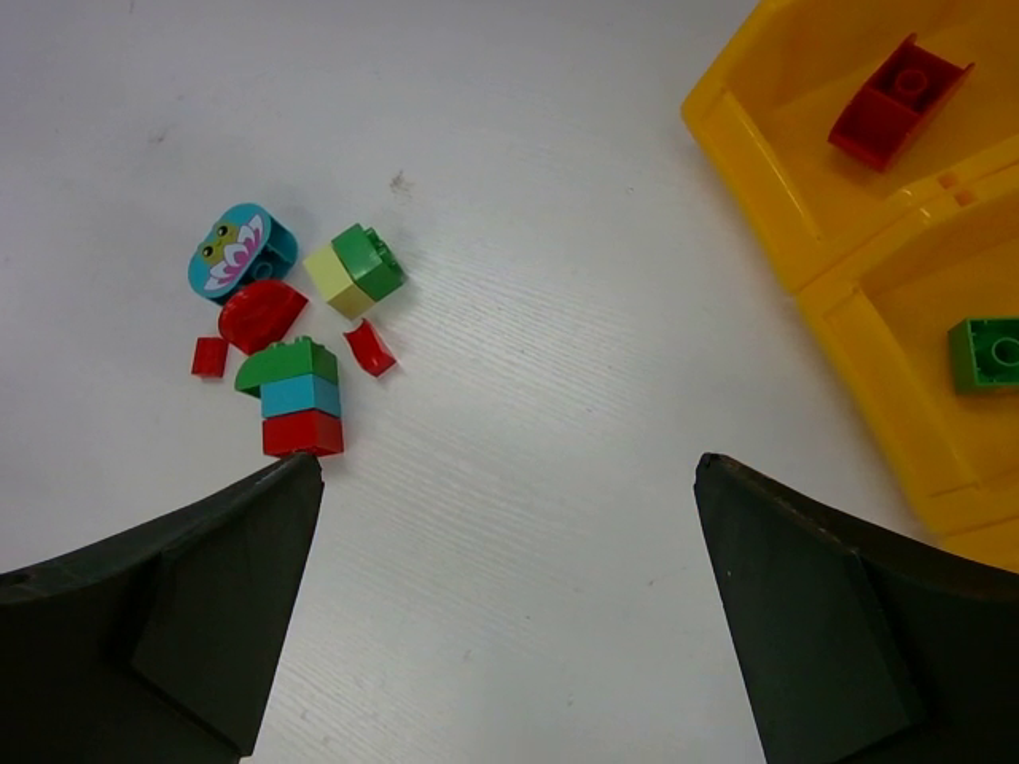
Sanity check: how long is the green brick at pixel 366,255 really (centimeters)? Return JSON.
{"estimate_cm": 4.1}
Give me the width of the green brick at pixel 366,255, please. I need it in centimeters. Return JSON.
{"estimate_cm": 2.5}
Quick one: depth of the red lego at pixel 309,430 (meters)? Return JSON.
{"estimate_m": 0.326}
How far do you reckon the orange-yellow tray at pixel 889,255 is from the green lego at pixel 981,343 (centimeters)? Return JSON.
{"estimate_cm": 7.2}
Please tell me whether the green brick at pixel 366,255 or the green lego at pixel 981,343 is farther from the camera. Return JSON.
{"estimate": "green brick"}
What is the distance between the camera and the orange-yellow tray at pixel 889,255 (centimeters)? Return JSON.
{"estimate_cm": 25.4}
